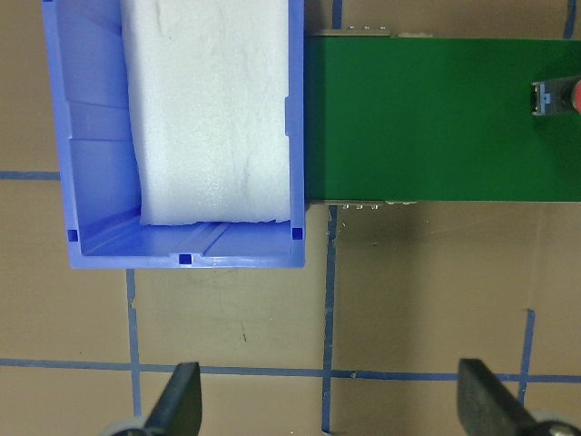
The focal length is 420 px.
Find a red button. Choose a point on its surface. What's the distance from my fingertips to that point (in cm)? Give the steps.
Where the fingertips would meet: at (325, 370), depth ≈ 16.0 cm
Red button: at (558, 98), depth ≈ 36.2 cm
Forward = object depth - fingertip depth = 36.2 - 16.0 = 20.2 cm
Right of the fingertips ≈ 21.7 cm
Down from the fingertips ≈ -16.2 cm
Straight-line distance = sqrt(forward^2 + right^2 + down^2) = sqrt(20.2^2 + 21.7^2 + (-16.2)^2) = 33.8 cm
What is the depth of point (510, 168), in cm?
39.9
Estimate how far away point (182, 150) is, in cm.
44.1
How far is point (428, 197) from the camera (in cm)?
40.5
